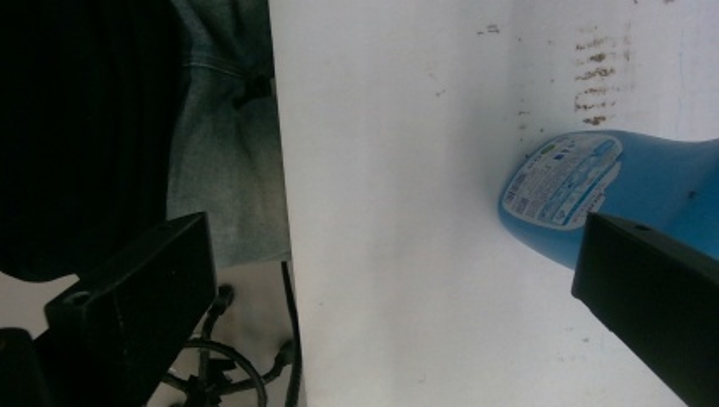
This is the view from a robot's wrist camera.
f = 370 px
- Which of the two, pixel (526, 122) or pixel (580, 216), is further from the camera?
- It's pixel (526, 122).
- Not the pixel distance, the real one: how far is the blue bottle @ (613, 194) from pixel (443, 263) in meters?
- About 0.146 m, straight-line.
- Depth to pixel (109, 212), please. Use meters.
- It's roughly 0.321 m from the lens.
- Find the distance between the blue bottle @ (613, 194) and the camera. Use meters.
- 0.167 m from the camera.
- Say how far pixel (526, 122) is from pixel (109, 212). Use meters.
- Somewhere around 0.355 m.
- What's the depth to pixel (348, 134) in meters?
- That's 0.281 m.
